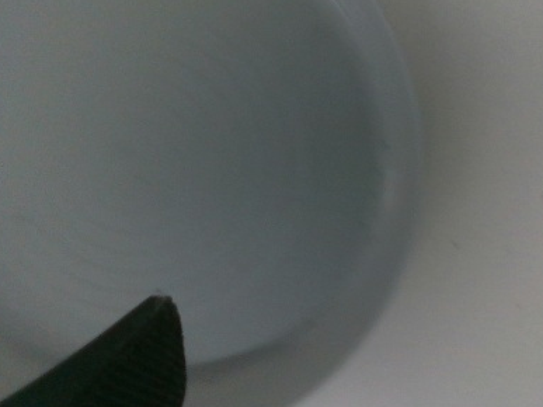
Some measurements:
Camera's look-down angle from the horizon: 76°
